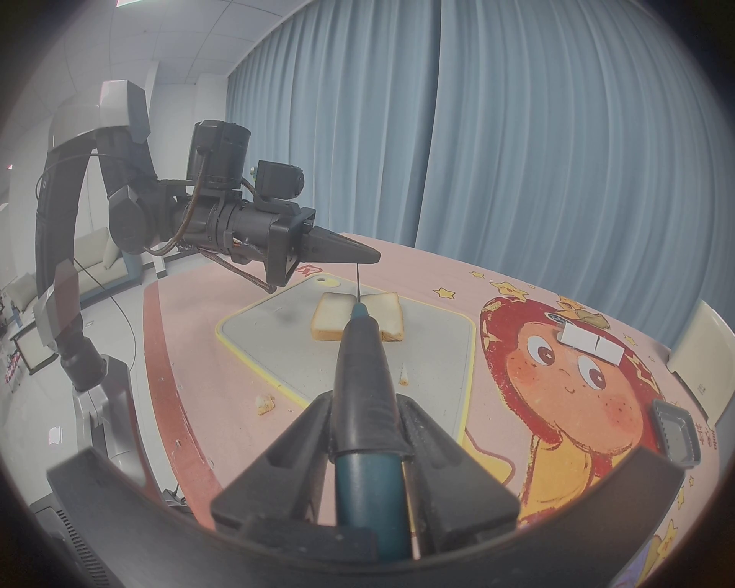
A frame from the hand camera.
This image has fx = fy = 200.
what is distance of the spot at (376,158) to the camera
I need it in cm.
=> 101.2 cm
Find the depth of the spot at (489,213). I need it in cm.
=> 81.6 cm
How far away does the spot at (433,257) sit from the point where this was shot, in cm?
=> 49.1 cm
